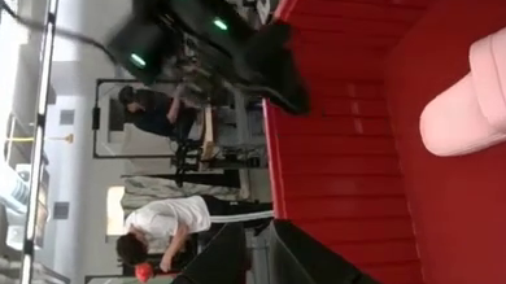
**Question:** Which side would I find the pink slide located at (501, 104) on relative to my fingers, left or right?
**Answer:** right

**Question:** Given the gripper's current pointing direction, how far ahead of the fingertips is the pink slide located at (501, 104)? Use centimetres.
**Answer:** 29 centimetres or so.

